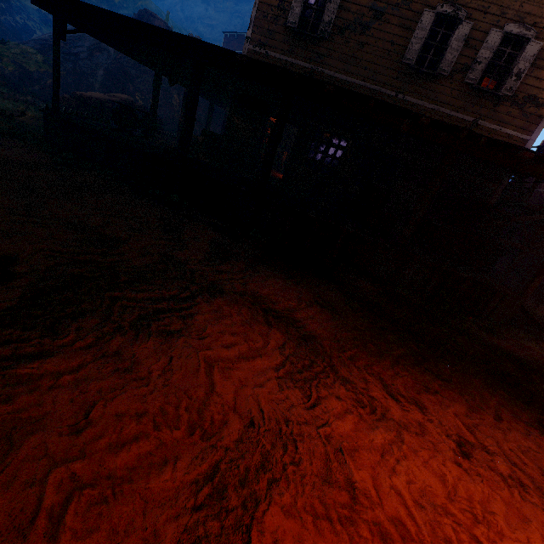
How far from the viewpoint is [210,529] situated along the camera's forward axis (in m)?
1.65

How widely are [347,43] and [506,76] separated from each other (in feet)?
16.3

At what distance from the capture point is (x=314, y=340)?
3.84 m

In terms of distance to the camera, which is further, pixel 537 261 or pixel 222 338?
pixel 537 261

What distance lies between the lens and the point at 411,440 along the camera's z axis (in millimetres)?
2799

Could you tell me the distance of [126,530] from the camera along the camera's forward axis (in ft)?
5.09

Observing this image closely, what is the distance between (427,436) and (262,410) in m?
1.87

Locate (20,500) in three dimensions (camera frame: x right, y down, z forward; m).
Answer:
(-1.40, 1.27, 1.51)

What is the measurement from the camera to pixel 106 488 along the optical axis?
167 cm

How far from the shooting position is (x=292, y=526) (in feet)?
5.94

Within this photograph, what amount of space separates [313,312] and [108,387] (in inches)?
120

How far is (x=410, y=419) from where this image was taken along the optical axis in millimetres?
3062

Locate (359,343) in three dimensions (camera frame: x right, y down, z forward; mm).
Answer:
(1318, 1086, 4113)

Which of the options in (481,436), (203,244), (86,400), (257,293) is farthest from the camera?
(203,244)

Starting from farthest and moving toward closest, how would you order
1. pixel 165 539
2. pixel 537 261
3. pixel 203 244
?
pixel 537 261
pixel 203 244
pixel 165 539

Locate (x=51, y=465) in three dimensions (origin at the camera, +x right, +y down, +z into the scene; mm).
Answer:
(-1367, 1198, 1686)

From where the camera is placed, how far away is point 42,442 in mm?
1774

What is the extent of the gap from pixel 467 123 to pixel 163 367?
36.8 ft

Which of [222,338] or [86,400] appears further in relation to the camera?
[222,338]

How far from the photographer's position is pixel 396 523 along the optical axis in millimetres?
2059

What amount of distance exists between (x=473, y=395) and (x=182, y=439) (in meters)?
4.05

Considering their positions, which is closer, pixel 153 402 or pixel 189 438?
pixel 189 438

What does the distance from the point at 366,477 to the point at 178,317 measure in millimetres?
2474
